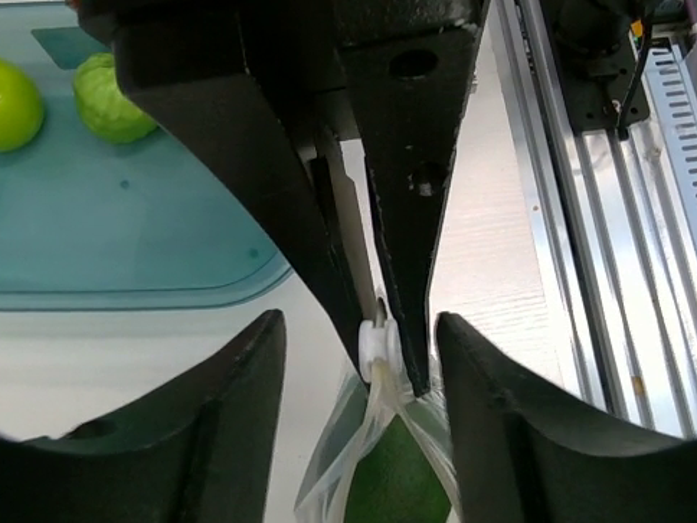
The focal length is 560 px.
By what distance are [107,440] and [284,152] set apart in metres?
0.059

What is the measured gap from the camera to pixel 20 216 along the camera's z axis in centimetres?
50.1

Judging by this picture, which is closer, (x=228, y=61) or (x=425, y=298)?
(x=228, y=61)

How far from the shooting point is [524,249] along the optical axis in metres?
0.469

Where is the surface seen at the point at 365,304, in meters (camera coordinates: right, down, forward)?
(0.005, 0.011, 0.149)

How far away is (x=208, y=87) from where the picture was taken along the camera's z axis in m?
0.087

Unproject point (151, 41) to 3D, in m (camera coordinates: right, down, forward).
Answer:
(-0.030, -0.034, 0.086)

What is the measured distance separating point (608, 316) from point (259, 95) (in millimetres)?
430

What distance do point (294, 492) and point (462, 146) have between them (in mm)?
320

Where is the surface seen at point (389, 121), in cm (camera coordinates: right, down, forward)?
(0.7, -2.5, 9.9)

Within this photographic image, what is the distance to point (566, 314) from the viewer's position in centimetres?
45.4

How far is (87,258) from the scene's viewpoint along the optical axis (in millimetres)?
488

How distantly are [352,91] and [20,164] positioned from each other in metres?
0.518

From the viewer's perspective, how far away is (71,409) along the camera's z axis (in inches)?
18.15

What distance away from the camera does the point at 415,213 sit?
12.2 cm

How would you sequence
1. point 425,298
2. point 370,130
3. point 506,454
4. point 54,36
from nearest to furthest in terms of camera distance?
point 506,454 < point 370,130 < point 425,298 < point 54,36

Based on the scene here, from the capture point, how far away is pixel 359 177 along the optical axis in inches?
19.01

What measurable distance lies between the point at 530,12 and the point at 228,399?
54.0cm

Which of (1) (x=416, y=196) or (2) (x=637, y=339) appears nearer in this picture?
(1) (x=416, y=196)

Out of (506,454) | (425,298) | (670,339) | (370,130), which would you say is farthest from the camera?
(670,339)

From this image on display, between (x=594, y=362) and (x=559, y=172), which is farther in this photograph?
(x=559, y=172)

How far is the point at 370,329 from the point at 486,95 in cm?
41.5

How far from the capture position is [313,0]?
89 millimetres
